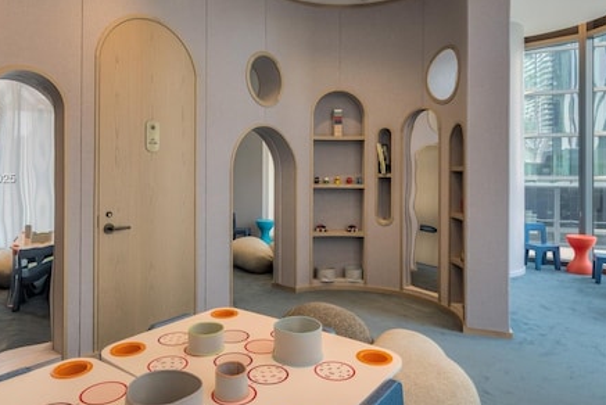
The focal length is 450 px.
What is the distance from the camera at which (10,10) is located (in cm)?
258

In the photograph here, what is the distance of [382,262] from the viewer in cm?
507

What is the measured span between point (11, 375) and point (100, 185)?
5.92 ft

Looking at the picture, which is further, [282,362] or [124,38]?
[124,38]

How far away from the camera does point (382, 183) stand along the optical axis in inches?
203

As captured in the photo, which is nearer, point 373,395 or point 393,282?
point 373,395

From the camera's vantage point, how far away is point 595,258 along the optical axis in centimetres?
558

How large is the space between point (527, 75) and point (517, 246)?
2.55m

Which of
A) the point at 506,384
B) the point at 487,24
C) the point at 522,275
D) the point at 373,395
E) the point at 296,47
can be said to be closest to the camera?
the point at 373,395

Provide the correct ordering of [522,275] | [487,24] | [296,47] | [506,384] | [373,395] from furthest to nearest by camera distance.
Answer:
[522,275], [296,47], [487,24], [506,384], [373,395]

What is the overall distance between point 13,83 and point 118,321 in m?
2.00

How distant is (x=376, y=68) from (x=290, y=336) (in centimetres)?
399

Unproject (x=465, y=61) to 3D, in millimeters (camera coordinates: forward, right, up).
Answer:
(3854, 1378, 1205)

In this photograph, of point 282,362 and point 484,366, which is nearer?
point 282,362

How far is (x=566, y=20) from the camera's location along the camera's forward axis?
5575mm

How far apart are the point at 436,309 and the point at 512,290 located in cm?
129

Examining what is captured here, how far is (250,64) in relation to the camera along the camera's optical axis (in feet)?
14.1

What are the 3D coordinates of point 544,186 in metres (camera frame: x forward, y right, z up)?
(6.56, 3.41, 0.24)

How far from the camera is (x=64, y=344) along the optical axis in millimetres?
2961

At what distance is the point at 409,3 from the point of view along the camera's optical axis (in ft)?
15.5

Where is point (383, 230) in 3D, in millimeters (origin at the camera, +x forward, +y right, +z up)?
(5052, 881, -306)

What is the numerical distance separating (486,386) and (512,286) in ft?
9.13

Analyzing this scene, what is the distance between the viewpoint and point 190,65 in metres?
3.71
